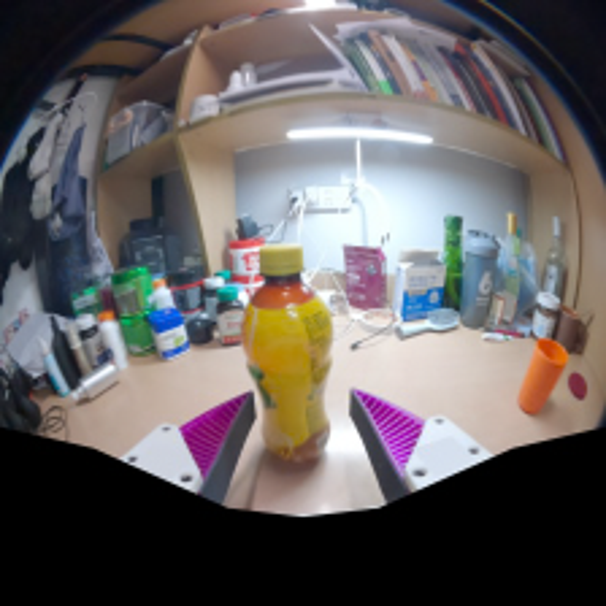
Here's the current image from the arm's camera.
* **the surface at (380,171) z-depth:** 62.4 cm
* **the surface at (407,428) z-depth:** 9.0 cm
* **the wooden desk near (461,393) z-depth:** 26.8 cm
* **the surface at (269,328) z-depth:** 14.3 cm
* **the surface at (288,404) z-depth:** 16.2 cm
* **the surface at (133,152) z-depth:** 37.6 cm
